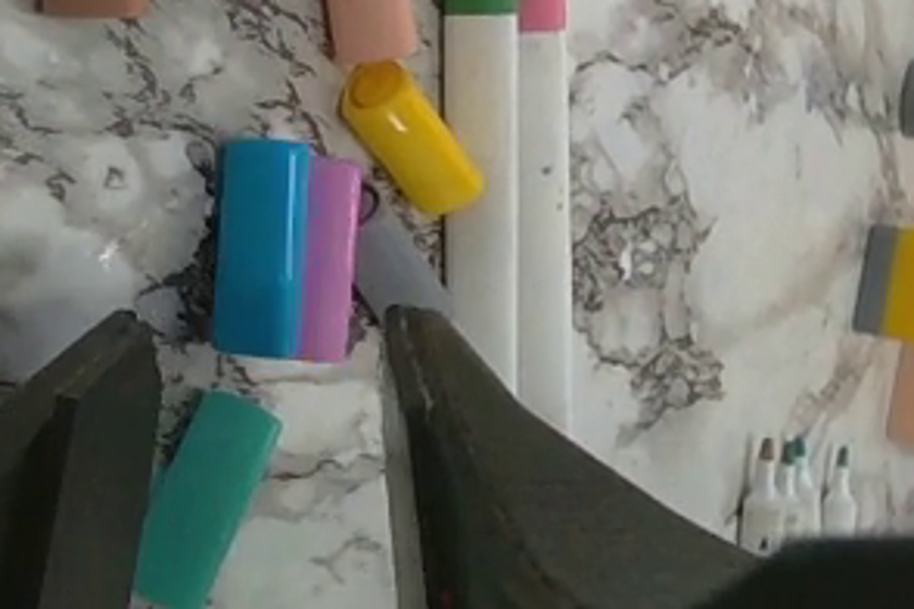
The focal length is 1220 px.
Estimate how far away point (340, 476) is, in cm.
20.8
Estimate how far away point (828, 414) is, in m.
0.458
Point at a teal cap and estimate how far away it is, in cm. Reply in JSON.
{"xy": [206, 498], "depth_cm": 16.8}
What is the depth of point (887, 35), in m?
0.459
